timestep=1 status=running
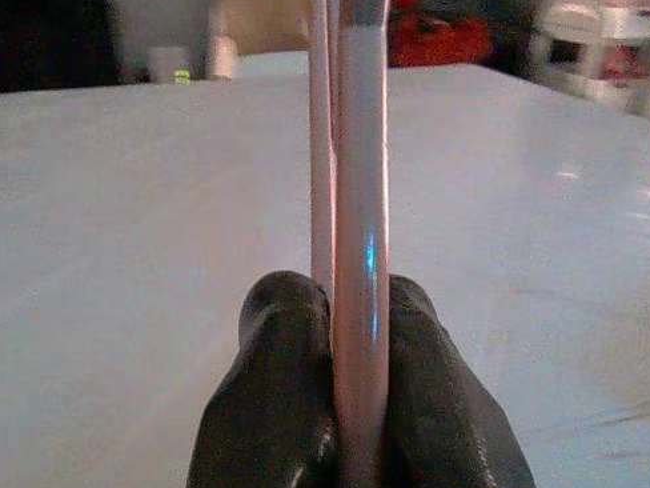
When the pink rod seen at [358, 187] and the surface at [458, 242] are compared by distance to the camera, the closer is the pink rod seen at [358, 187].
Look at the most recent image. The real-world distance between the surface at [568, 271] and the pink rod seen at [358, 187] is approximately thirty-two centimetres.
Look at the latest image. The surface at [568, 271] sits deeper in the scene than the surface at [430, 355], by twenty-nine centimetres.
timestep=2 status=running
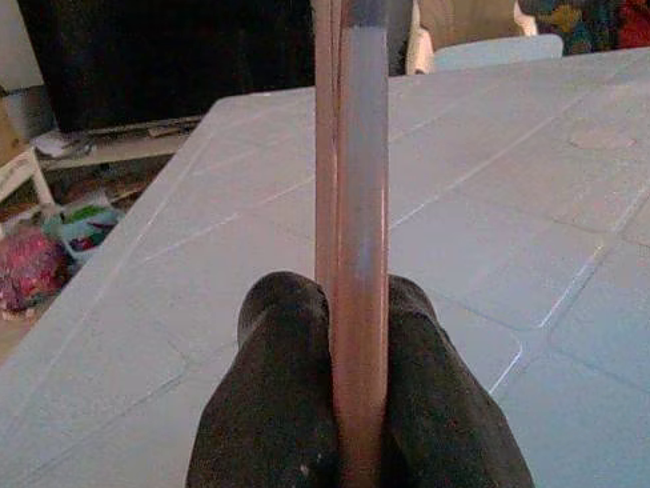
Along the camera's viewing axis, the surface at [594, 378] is twenty-two centimetres out.
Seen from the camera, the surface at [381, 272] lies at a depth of seven centimetres.
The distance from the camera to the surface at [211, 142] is sixty-one centimetres.
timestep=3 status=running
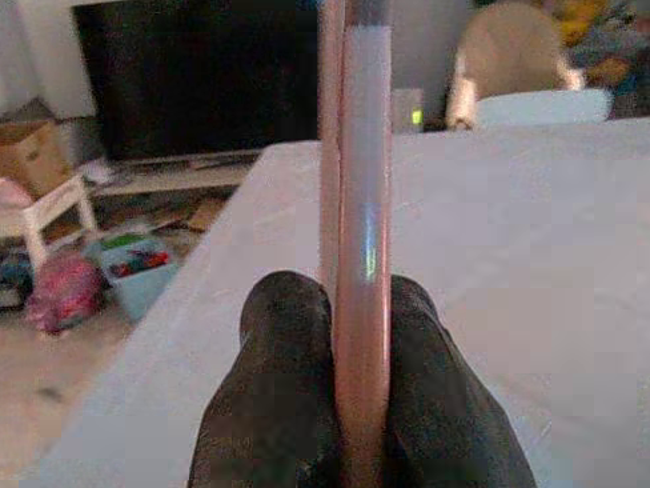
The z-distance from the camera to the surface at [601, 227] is forty-six centimetres.
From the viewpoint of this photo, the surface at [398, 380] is seven centimetres away.
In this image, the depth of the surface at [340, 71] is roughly eight centimetres.
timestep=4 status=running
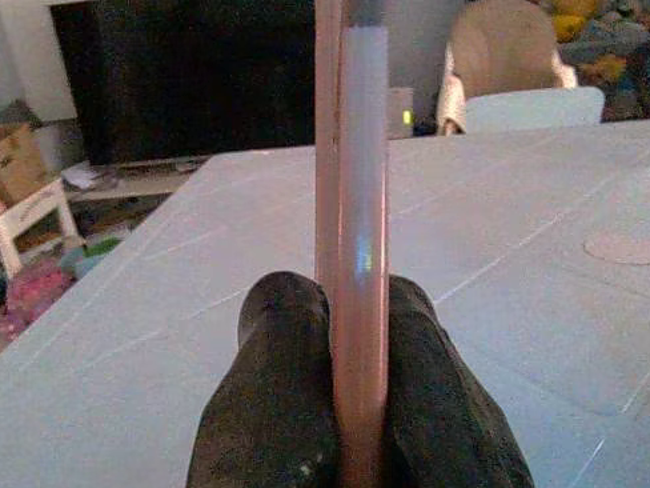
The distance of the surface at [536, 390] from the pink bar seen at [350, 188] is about twenty-two centimetres.
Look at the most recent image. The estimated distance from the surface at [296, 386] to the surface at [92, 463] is twenty-one centimetres.
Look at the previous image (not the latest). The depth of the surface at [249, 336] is eight centimetres.
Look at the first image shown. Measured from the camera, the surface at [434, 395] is six centimetres away.
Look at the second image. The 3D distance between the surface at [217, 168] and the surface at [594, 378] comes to thirty-nine centimetres.
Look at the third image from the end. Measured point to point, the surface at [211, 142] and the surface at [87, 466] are forty-five centimetres apart.
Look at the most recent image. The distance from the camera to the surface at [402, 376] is seven centimetres.
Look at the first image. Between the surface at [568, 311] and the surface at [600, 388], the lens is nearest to the surface at [600, 388].
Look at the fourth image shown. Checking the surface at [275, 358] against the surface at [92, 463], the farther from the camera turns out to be the surface at [92, 463].
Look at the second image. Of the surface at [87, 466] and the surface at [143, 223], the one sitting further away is the surface at [143, 223].
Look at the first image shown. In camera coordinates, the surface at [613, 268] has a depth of thirty-six centimetres.
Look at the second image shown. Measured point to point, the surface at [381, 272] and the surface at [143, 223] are thirty-eight centimetres apart.
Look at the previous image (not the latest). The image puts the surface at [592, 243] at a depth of forty-three centimetres.
